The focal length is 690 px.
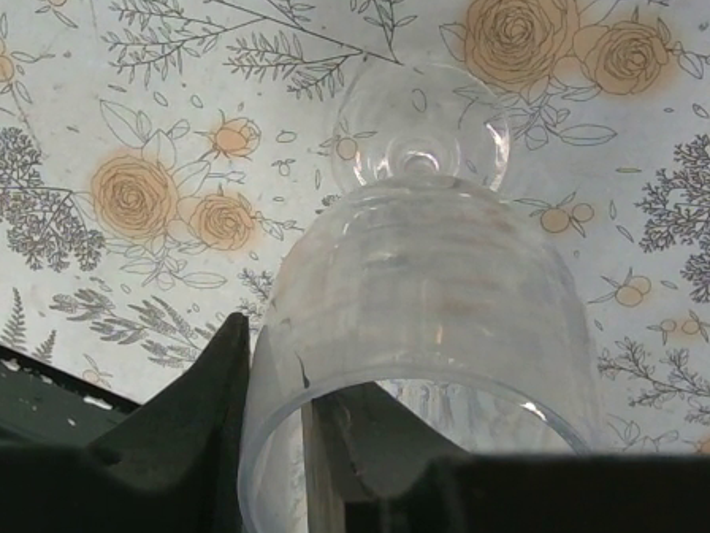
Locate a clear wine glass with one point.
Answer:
(444,275)

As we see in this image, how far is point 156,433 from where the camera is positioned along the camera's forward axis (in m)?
0.082

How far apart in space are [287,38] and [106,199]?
0.108m

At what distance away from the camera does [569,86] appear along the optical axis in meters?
0.267

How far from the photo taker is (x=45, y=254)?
1.021 feet

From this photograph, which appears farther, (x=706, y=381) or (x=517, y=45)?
(x=706, y=381)

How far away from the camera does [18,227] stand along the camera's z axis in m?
0.306

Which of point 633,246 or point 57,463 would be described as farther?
point 633,246

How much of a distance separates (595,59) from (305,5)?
4.34 inches

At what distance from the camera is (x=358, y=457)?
7.5 cm

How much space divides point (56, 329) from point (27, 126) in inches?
4.06

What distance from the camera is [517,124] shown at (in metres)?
0.274

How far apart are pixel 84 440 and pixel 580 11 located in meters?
0.310

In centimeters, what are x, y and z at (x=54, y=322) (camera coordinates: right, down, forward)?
(-15.0, 2.8, 32.8)

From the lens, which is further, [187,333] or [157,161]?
[187,333]

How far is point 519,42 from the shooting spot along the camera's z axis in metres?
0.260

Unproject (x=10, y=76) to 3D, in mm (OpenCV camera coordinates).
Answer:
(-147, -81, 275)

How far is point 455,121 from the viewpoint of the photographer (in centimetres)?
27.4
